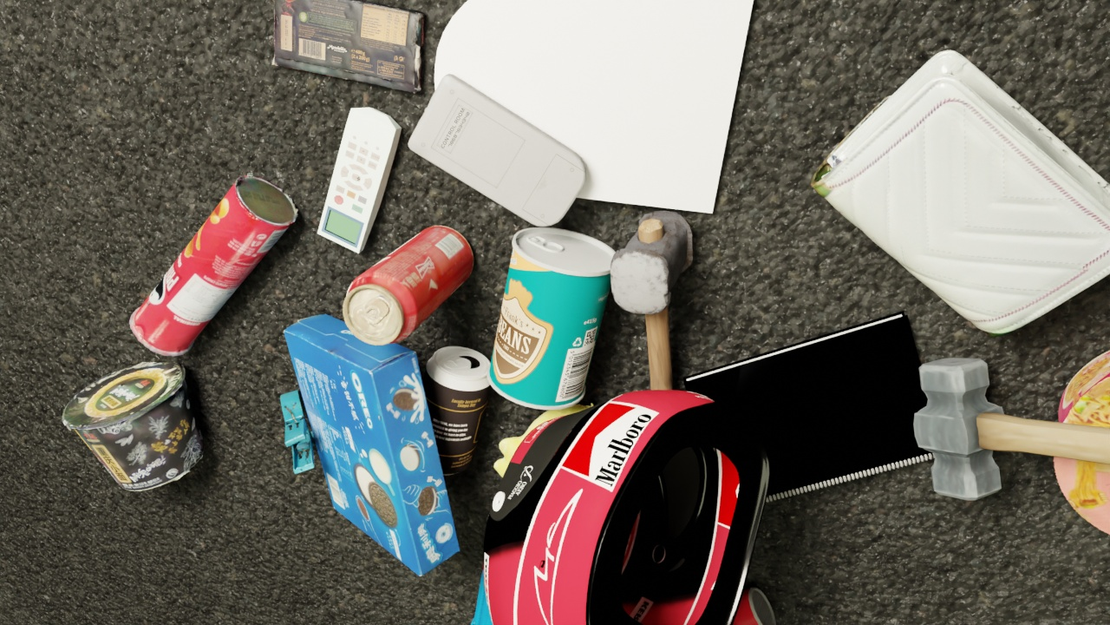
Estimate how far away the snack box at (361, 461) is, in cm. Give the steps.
Opposite edges: (344, 322), (410, 568)
Actual size parallel to the image plane ≈ 26.9 cm
Size in pixels = √((410 − 344)² + (568 − 322)²) = 255 px
Focal length ≈ 800 px
Distance = focal length × actual size ÷ size in pixels = 800 × 26.9 ÷ 255 = 84.4 cm
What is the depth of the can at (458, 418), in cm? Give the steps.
Opposite edges: (454, 346), (454, 474)
Actual size parallel to the image plane ≈ 13.7 cm
Size in pixels = 474 − 346 = 128 px
Distance = focal length × actual size ÷ size in pixels = 800 × 13.7 ÷ 128 = 85.6 cm
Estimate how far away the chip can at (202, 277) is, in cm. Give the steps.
Opposite edges: (276, 186), (144, 346)
Actual size parallel to the image plane ≈ 22.5 cm
Size in pixels = √((276 − 144)² + (346 − 186)²) = 207 px
Distance = focal length × actual size ÷ size in pixels = 800 × 22.5 ÷ 207 = 87.0 cm
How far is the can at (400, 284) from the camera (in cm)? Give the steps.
Opposite edges: (353, 334), (460, 232)
Actual size parallel to the image plane ≈ 13.7 cm
Size in pixels = √((460 − 353)² + (334 − 232)²) = 148 px
Distance = focal length × actual size ÷ size in pixels = 800 × 13.7 ÷ 148 = 74.1 cm
